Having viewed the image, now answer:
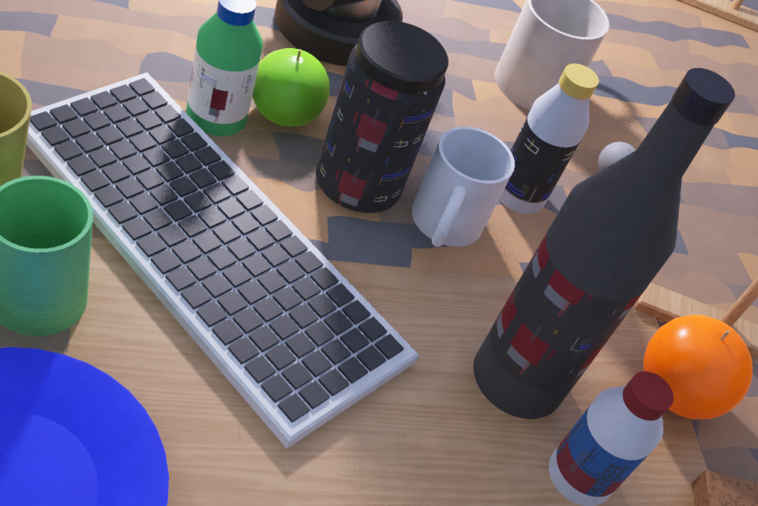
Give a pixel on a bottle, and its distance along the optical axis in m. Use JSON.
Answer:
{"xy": [549, 139], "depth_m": 0.833}

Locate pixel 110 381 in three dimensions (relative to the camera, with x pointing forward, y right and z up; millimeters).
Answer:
(660, -180, -86)

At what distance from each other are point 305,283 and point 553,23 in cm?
44.0

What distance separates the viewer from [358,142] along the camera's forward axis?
0.784 metres

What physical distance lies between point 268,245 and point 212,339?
0.101m

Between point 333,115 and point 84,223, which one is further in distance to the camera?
point 333,115

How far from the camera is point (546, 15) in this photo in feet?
3.321

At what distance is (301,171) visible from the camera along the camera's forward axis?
2.820 feet

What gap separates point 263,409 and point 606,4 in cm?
73.3

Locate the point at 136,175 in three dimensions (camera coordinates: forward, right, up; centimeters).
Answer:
(78.3, -19.3, 6.1)

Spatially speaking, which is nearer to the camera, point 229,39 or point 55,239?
point 55,239

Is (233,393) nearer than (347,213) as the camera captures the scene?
Yes

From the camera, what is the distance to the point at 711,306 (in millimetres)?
865

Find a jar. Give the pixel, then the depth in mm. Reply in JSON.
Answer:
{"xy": [381, 115], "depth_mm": 758}

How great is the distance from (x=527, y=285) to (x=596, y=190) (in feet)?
0.315

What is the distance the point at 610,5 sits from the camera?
1179mm

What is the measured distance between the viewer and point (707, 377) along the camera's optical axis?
73.7cm

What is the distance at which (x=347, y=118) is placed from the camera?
2.553 ft

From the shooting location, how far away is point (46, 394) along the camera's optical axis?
64.8 centimetres
